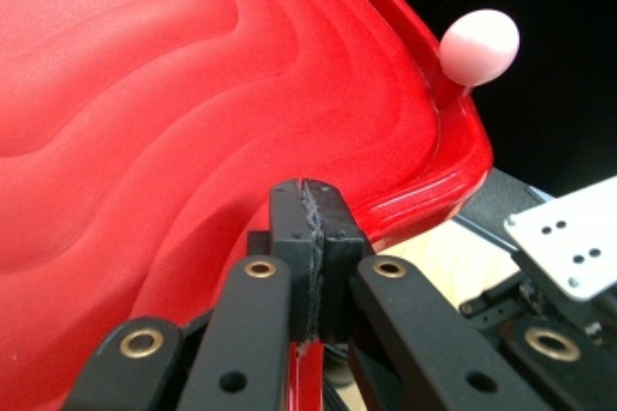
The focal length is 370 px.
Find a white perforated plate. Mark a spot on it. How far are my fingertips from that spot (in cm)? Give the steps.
Where the fingertips would meet: at (297, 226), depth ≈ 11.2 cm
White perforated plate: at (569, 233), depth ≈ 18.5 cm
Ahead = object depth - fingertip depth = 18.5 - 11.2 = 7.3 cm
Right of the fingertips ≈ 14.4 cm
Down from the fingertips ≈ 0.8 cm
Total distance = sqrt(ahead^2 + right^2 + down^2) = sqrt(7.3^2 + 14.4^2 + 0.8^2) = 16.2 cm
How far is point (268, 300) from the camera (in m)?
0.064
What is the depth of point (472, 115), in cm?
17.7
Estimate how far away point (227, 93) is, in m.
0.167
